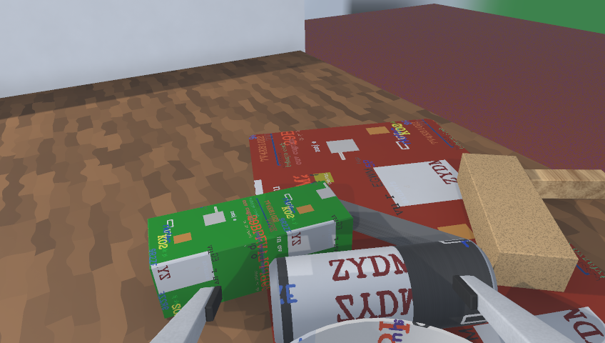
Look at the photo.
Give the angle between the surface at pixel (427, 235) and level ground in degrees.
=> 1
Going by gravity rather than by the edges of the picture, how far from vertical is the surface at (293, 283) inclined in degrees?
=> 69
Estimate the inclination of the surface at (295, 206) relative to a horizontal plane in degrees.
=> 0
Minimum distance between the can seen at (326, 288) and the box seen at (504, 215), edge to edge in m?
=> 0.023
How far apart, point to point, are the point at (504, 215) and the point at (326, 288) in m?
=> 0.166
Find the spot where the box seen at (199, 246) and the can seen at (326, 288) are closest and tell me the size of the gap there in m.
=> 0.010
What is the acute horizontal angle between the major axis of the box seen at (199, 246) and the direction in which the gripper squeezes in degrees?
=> 19
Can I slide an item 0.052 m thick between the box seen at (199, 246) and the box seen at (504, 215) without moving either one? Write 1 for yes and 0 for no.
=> 1
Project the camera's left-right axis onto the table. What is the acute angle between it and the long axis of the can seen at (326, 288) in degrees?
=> 7
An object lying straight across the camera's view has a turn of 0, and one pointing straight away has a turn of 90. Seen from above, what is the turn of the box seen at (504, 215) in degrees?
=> 81
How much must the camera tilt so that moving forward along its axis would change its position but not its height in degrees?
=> 31
